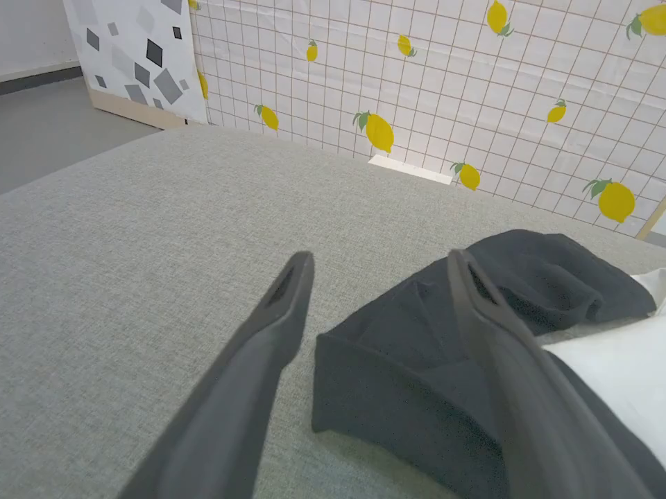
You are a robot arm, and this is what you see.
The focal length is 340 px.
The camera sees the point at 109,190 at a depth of 31.7 cm.
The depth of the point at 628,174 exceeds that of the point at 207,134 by 22.0 cm.
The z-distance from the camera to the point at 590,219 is 72.2 cm.
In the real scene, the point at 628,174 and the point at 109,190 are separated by 89.0 cm, point to point.
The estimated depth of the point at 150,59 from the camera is 104.2 cm.
